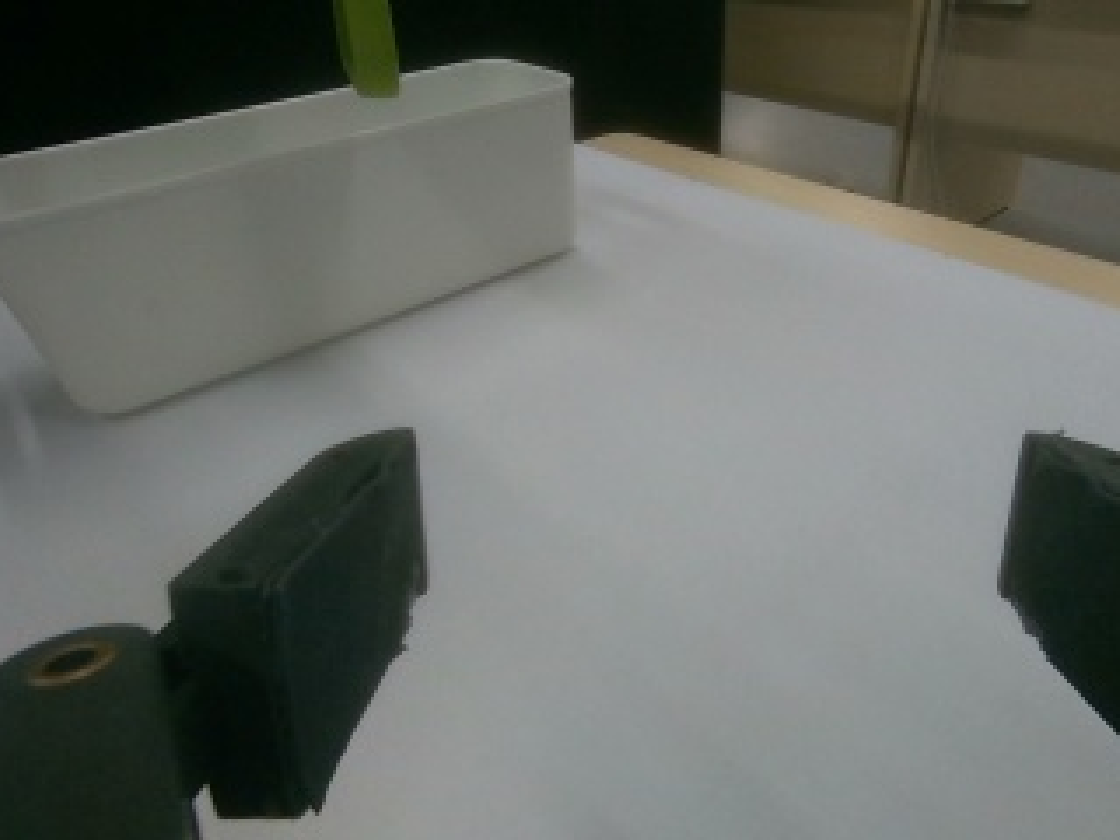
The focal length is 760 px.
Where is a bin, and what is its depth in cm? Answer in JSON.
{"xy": [271, 218], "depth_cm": 33.4}
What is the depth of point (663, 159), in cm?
65.2
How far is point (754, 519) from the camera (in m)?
0.268
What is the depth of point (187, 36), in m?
0.789
